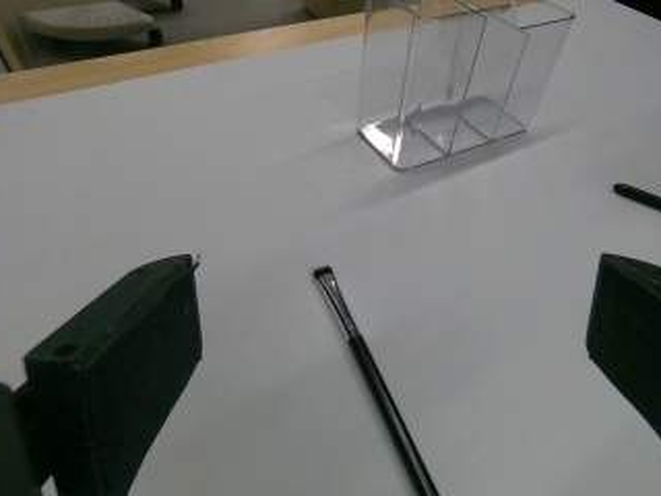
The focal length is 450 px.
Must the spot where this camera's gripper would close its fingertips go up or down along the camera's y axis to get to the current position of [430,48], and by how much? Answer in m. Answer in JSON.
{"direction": "up", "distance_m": 0.116}

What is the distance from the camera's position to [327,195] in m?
0.285

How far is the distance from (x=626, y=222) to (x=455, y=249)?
12.0 centimetres

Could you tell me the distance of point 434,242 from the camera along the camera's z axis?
0.260 meters

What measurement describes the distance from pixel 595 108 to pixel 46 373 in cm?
43.0

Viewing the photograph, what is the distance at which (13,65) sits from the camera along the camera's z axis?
1194mm

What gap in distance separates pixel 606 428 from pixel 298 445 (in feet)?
0.435

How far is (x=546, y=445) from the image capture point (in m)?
0.183

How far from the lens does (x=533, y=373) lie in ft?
0.674

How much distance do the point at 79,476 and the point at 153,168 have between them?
25.7 cm

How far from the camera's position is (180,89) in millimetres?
363

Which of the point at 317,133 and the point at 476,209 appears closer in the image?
the point at 476,209

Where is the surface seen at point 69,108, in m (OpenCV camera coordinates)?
(-0.194, -0.104, 0.339)

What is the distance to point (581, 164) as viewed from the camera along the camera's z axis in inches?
12.49

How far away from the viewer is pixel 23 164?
0.293 meters

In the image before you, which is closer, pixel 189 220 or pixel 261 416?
pixel 261 416

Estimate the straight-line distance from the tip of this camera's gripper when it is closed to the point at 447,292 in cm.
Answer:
13.3

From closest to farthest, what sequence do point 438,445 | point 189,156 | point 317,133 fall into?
point 438,445 → point 189,156 → point 317,133

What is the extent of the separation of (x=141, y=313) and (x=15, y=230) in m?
0.231

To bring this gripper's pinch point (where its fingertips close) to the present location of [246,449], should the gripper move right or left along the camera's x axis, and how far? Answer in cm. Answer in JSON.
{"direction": "left", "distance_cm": 4.7}

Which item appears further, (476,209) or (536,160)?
(536,160)

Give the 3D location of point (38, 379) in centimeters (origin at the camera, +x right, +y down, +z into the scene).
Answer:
(-4.0, 1.8, 6.2)

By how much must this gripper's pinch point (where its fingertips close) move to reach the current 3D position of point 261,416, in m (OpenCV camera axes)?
(-0.043, 0.063, 0.076)

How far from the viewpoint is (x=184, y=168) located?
11.69 inches

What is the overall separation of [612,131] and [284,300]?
30.1 centimetres

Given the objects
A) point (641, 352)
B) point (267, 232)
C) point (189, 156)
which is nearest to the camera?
point (641, 352)

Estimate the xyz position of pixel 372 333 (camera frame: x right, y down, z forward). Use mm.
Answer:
(21, 42, 218)
